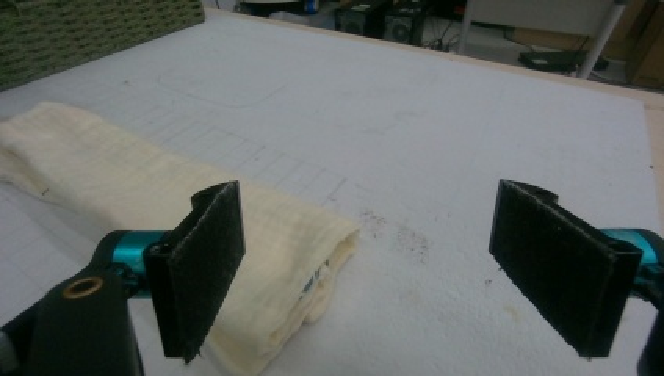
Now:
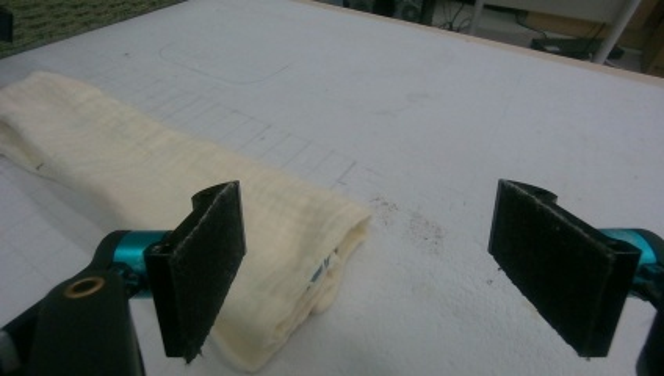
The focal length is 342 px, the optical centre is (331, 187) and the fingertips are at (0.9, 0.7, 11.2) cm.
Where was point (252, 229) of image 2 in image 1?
[249, 244]
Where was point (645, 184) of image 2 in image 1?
[620, 191]
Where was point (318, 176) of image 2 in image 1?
[310, 193]
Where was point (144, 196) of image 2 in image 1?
[146, 217]
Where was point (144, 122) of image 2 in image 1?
[145, 147]
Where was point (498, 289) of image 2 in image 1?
[481, 294]
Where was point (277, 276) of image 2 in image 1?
[271, 288]
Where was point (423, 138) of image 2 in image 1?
[410, 154]
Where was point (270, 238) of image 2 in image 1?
[264, 253]
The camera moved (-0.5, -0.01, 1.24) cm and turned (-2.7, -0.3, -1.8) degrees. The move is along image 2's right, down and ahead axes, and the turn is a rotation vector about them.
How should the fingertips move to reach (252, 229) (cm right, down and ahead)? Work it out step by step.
Same point in image 1: (249, 244)
Lens distortion: small
With the camera's turn undone = (249, 244) rotated by (2.7, 0.3, 1.8) degrees = (250, 225)
Shift in y = 225 − 229 = -4 px, too small to triangulate
Depth ≈ 17.7 cm
Right of the camera = (x − centre x) × depth ÷ focal length = (252 − 331) × 17.7 ÷ 342 = -4.1 cm
Down from the camera = (y − centre y) × depth ÷ focal length = (229 − 187) × 17.7 ÷ 342 = 2.2 cm
Offset = (right, down, depth) − fingertips = (-4.1, 2.2, 17.7) − (0.9, 0.7, 11.2) = (-5.0, 1.5, 6.5) cm
Is that point where the fingertips would close? no
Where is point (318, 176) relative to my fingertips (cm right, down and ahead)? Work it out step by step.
Same point in image 1: (310, 193)
Lens distortion: small
With the camera's turn undone = (310, 193) rotated by (2.7, 0.3, 1.8) degrees = (312, 176)
Shift in x = 312 − 318 = -6 px, too small to triangulate
Depth ≈ 22.8 cm
Right of the camera = (x − centre x) × depth ÷ focal length = (318 − 331) × 22.8 ÷ 342 = -0.9 cm
Down from the camera = (y − centre y) × depth ÷ focal length = (176 − 187) × 22.8 ÷ 342 = -0.7 cm
Offset = (right, down, depth) − fingertips = (-0.9, -0.7, 22.8) − (0.9, 0.7, 11.2) = (-1.8, -1.4, 11.6) cm
Is that point where the fingertips would close? no
